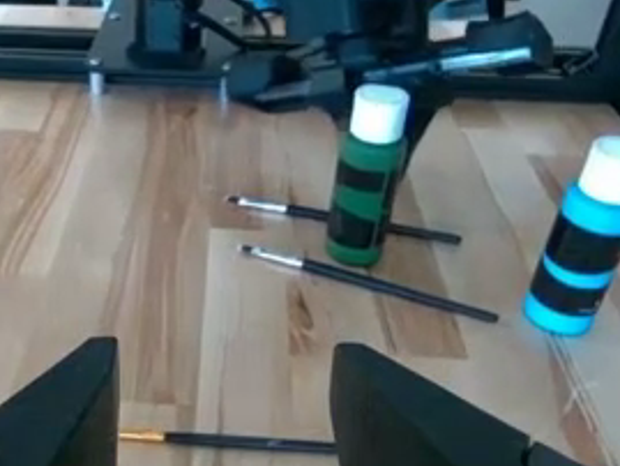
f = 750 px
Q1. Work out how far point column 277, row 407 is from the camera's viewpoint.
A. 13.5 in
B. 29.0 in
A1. A

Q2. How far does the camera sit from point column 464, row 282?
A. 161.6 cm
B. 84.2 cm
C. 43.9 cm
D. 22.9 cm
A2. C

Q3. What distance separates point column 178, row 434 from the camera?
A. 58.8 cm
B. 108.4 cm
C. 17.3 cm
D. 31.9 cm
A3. D

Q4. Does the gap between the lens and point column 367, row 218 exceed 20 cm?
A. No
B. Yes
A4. B

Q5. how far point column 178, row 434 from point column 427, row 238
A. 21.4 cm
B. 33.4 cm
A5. A

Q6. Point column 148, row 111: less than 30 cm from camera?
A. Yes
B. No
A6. B

